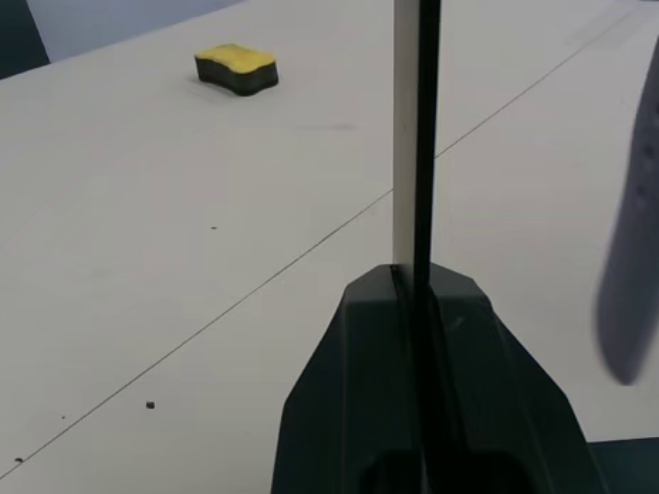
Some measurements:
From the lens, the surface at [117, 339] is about 232 mm away.
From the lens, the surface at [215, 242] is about 282 mm away.
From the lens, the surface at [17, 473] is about 187 mm away.
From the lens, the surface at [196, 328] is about 232 mm away.
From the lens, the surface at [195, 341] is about 227 mm away.
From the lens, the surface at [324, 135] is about 367 mm away.
